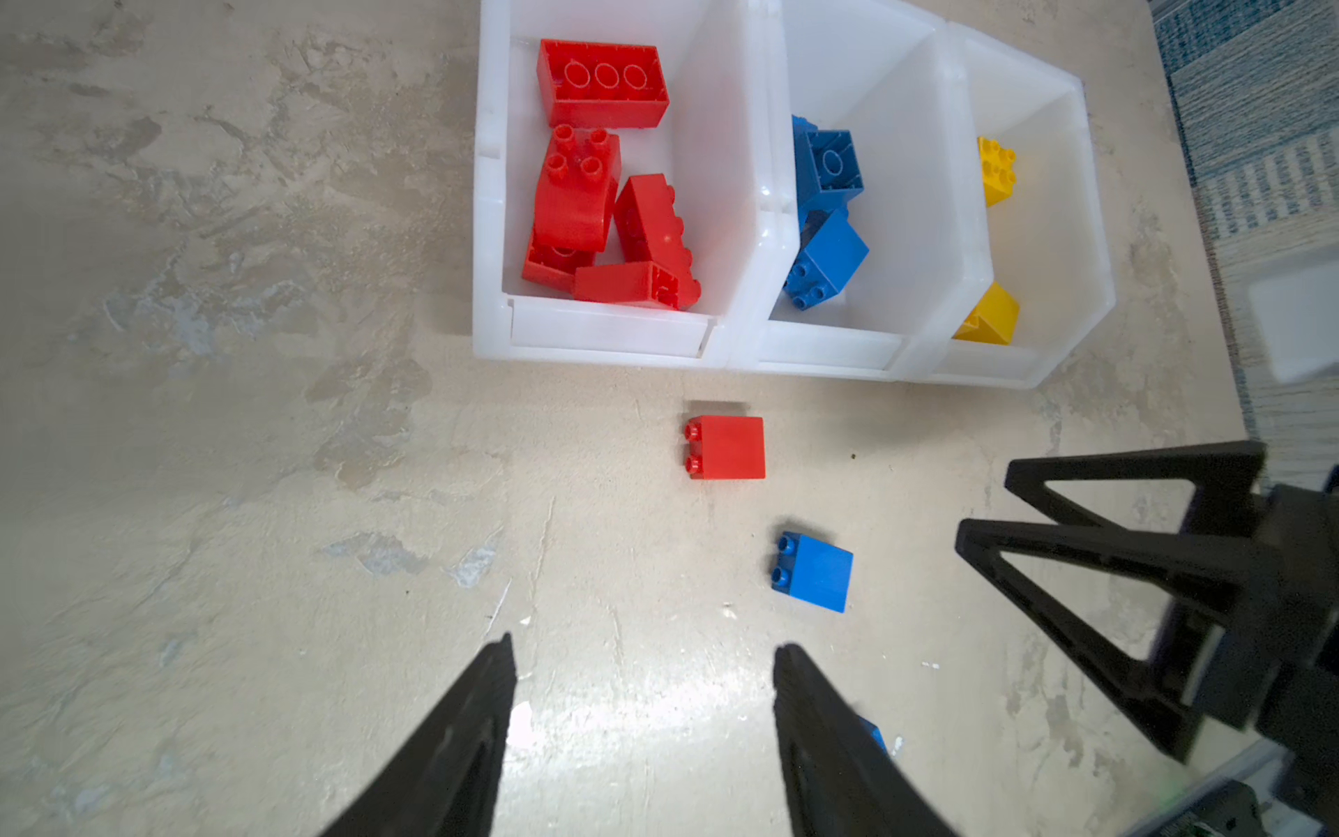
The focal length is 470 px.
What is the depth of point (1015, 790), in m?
0.306
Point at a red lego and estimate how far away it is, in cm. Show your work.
Position in the image: (602, 82)
Edge pixels: (539, 82), (666, 89)
Size in the image = √((666 - 539)² + (89 - 82)²) = 127 px
Actual size ≈ 6.7 cm
Depth = focal length × actual size / size in the image = 470 × 6.7 / 127 = 24.8 cm
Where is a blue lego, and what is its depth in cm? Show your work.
Position in the image: (811, 573)
Edge pixels: (777, 558), (849, 583)
Size in the image = √((849 - 777)² + (583 - 558)²) = 76 px
Actual size ≈ 4.3 cm
Depth = focal length × actual size / size in the image = 470 × 4.3 / 76 = 26.6 cm
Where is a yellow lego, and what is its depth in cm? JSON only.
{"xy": [997, 158], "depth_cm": 32.3}
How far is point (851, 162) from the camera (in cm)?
25.1
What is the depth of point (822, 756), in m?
0.070
